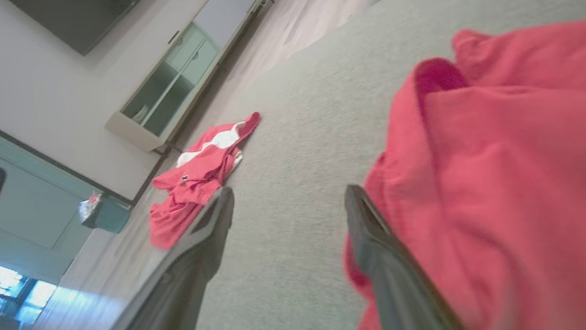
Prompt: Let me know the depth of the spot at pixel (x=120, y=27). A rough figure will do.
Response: about 217 cm

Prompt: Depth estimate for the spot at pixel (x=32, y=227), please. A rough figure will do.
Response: about 227 cm

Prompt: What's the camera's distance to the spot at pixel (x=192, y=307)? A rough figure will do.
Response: about 7 cm

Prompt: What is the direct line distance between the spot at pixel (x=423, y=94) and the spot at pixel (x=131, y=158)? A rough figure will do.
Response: about 241 cm

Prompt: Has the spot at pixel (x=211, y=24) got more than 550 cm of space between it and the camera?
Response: no

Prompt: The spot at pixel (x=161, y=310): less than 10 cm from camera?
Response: yes

